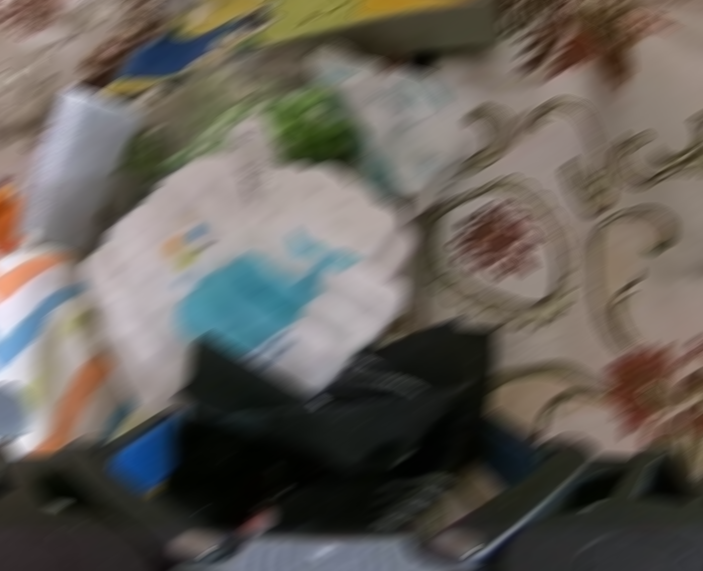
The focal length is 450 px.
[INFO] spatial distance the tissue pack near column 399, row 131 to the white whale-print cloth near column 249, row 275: 9.6 cm
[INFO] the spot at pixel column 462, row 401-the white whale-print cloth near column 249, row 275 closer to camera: The spot at pixel column 462, row 401
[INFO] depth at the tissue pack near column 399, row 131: 19.6 cm
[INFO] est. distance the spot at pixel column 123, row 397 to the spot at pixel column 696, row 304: 25.8 cm
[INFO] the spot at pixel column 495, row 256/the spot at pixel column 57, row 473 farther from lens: The spot at pixel column 495, row 256
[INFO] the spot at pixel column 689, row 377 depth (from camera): 14.7 cm
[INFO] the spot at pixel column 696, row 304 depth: 15.5 cm
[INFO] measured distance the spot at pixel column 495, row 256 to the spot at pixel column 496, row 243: 0.6 cm
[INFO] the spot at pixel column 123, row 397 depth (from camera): 17.1 cm
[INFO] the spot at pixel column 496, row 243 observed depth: 18.4 cm
